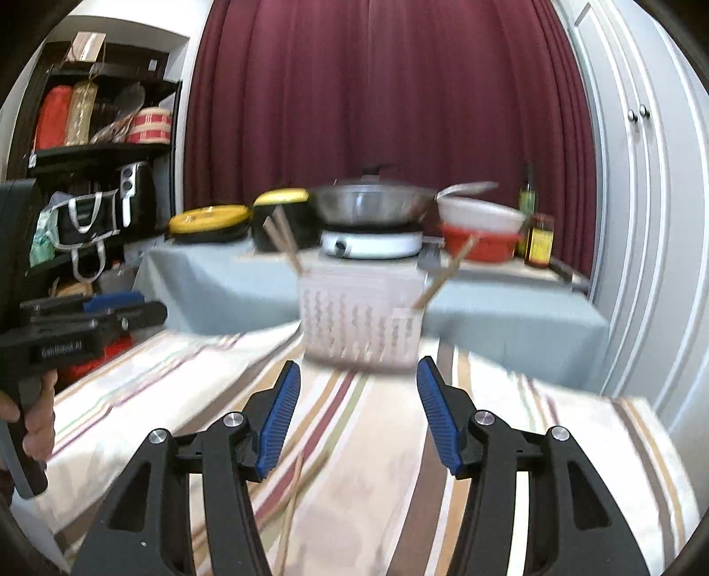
depth at the loose chopstick at pixel 294,496	20.8 cm.
the surface at 422,89 distance to camera	76.3 cm.
Euclidean the surface at 508,186–the loose chopstick at pixel 294,496	105.9 cm.
nearer the camera, the surface at 187,181 or the surface at 230,266	The surface at 230,266.
the surface at 247,173 vs the surface at 332,196 nearer	The surface at 332,196.
the surface at 196,129 distance from lens	97.3 cm.
